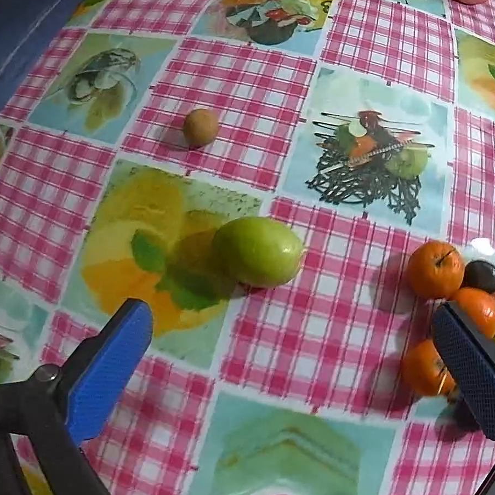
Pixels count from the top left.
lens-to-green fruit at column 257, row 250 distance (centimeters) = 17.6
width of the green fruit at column 257, row 250 in scene (centimeters) = 5.1
